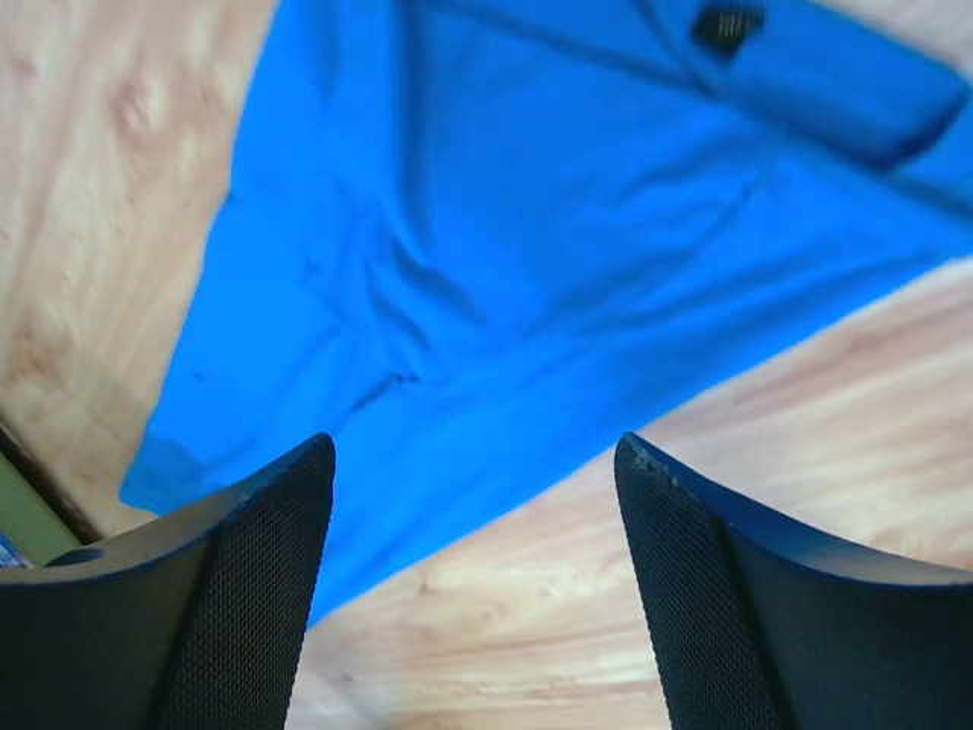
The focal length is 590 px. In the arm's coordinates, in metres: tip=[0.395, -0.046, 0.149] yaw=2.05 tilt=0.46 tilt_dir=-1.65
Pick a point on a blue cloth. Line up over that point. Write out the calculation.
Blue cloth: pixel (514, 224)
Going straight down, the gripper lands at: (596, 248)
Gap right in the image: about -0.035 m
Gap up in the image: about 0.005 m
Image right, in the arm's axes = (cos(yaw), sin(yaw)) = (cos(2.05), sin(2.05)) = (-0.461, 0.887)
Image up, in the arm's axes = (-sin(yaw), cos(yaw)) = (-0.887, -0.461)
Move = gap right * image right + gap up * image up = -0.035 * (-0.461, 0.887) + 0.005 * (-0.887, -0.461) = (0.012, -0.033) m
Target = tip + move = (0.395, -0.046) + (0.012, -0.033) = (0.407, -0.079) m
Length of the move = sqrt(0.012^2 + (-0.033)^2) = 0.035 m
Lined up already (within 0.02 m)? 0.035 >= 0.02, so no
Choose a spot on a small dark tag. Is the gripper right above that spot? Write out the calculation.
Small dark tag: pixel (724, 26)
Going straight down, the gripper lands at: (596, 248)
Gap right in the image: about 0.032 m
Gap up in the image: about 0.081 m
Image right, in the arm's axes = (cos(yaw), sin(yaw)) = (cos(2.05), sin(2.05)) = (-0.461, 0.887)
Image up, in the arm's axes = (-sin(yaw), cos(yaw)) = (-0.887, -0.461)
Move = gap right * image right + gap up * image up = 0.032 * (-0.461, 0.887) + 0.081 * (-0.887, -0.461) = (-0.087, -0.009) m
Target = tip + move = (0.395, -0.046) + (-0.087, -0.009) = (0.308, -0.055) m
Length of the move = sqrt((-0.087)^2 + (-0.009)^2) = 0.087 m
Lined up (within 0.02 m)? 0.087 >= 0.02, so no
